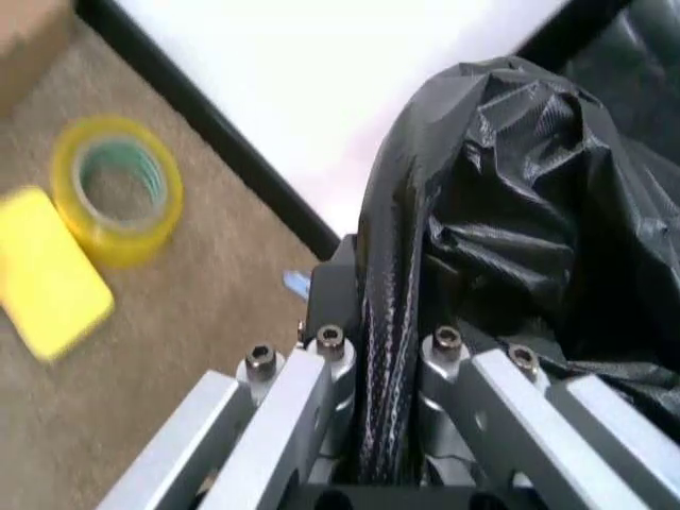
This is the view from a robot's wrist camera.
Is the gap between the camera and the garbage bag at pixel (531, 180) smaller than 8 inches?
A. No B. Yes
B
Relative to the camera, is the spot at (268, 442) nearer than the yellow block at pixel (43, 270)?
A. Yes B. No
A
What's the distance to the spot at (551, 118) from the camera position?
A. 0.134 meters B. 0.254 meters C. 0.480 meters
A
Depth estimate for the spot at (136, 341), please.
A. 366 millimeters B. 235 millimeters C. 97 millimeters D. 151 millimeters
A
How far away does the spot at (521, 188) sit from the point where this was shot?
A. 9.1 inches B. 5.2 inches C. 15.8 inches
B
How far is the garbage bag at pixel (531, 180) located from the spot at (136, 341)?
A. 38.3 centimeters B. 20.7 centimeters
A
